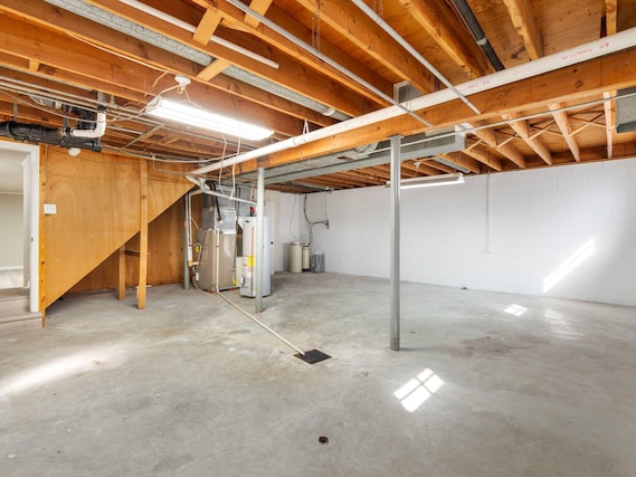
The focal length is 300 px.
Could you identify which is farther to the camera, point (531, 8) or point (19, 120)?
point (19, 120)

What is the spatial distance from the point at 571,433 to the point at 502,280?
453 cm

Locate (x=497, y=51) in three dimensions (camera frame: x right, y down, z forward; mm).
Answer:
(1244, -1287, 2072)

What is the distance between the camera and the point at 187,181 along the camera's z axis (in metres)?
5.31

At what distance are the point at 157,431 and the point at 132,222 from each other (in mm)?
3653

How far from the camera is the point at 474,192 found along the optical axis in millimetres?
6090

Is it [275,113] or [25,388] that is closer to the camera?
[25,388]

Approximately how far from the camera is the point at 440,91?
89.5 inches

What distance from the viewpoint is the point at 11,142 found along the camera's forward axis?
12.0 feet

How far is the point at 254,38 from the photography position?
2108 mm

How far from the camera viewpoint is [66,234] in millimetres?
4155

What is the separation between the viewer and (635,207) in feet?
14.9

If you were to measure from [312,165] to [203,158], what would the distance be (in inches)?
82.8

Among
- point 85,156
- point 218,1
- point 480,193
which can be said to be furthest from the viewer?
point 480,193

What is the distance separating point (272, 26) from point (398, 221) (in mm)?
2128

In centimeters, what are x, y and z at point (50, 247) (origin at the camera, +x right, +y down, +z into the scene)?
(-346, 12, 402)

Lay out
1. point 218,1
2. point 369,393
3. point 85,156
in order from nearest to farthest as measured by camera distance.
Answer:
point 218,1, point 369,393, point 85,156

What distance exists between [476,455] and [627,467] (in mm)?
727

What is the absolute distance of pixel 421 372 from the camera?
8.28ft

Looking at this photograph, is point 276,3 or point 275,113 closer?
point 276,3

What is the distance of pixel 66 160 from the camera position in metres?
4.15

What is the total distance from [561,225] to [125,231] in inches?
279

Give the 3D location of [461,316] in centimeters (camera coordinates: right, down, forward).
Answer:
(197, 107, 413)
